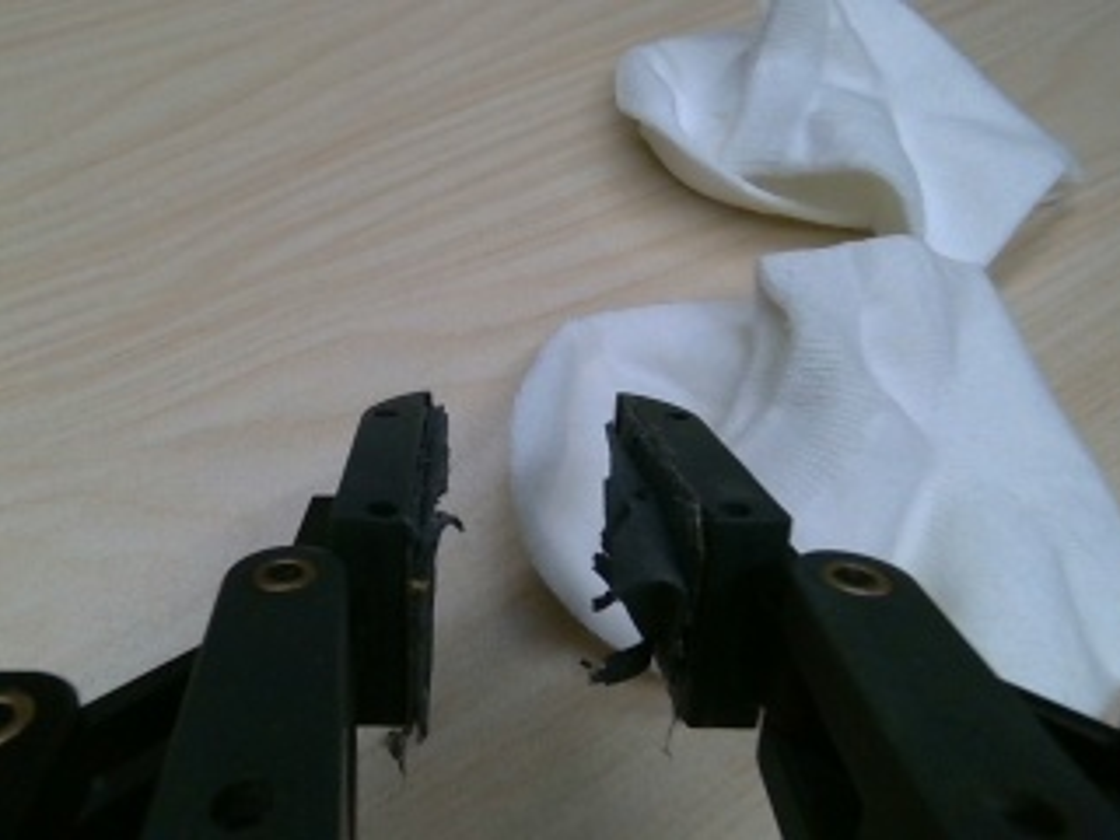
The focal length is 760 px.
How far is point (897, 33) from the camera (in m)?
0.198
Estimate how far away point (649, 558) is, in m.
0.083
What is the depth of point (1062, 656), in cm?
9.3
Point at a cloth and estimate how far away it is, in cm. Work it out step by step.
Location: (820, 113)
Edge pixels: (624, 56), (1073, 165)
Size in pixels = √((1073 − 624)² + (165 − 56)²) = 462 px
Physical size ≈ 10.5 cm
Depth = focal length × physical size / size in pixels = 760 × 10.5 / 462 = 17.3 cm
